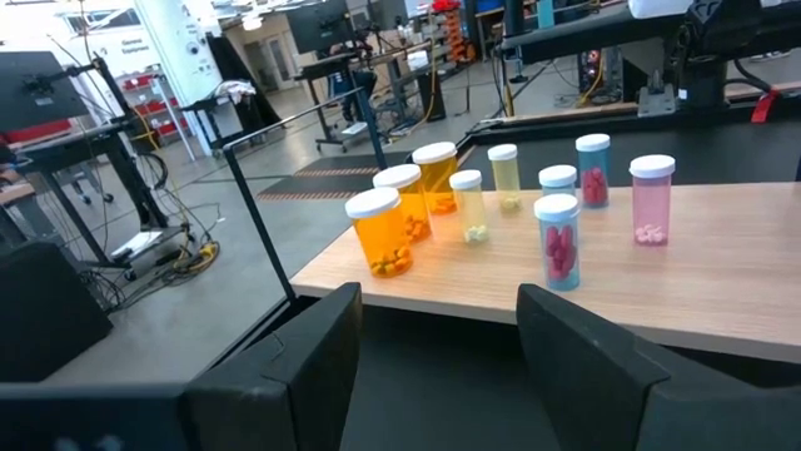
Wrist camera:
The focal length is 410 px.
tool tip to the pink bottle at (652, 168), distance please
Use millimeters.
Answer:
229
